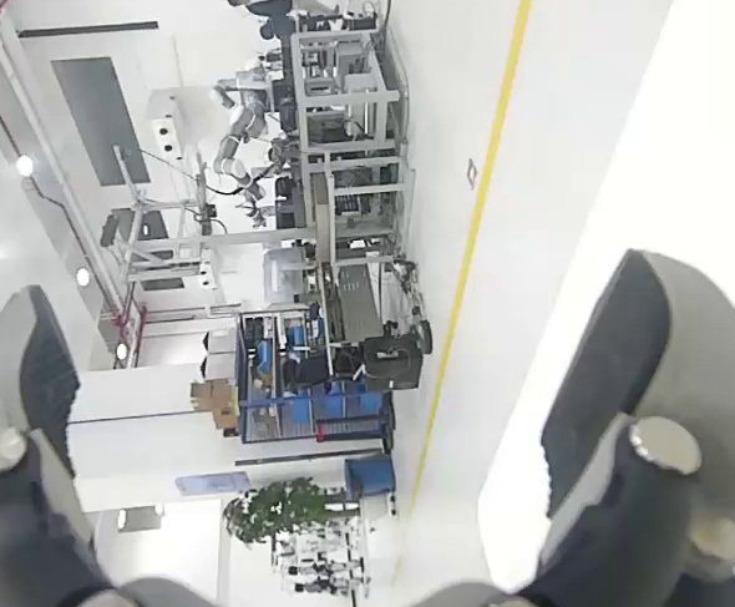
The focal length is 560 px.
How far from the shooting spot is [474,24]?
2.604 m

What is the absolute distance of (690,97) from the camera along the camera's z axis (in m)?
0.338

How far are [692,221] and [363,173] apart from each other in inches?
165.70

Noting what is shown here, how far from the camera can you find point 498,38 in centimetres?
234.5

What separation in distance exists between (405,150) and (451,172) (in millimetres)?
1188

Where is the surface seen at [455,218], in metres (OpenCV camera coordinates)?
(0.495, -0.523, 3.313)

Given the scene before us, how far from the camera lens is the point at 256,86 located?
14.099ft

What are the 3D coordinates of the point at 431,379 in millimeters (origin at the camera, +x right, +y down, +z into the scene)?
(464, 554, 4466)

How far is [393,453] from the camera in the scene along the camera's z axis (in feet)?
20.728

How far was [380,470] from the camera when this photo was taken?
6.207 m

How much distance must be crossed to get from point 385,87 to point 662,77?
398.9cm

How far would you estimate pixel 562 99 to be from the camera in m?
1.879

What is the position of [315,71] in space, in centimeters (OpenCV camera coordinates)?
(-46.5, -201.4, 457.7)

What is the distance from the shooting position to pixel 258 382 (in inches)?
222.88

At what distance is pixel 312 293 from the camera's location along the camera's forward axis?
16.705 feet
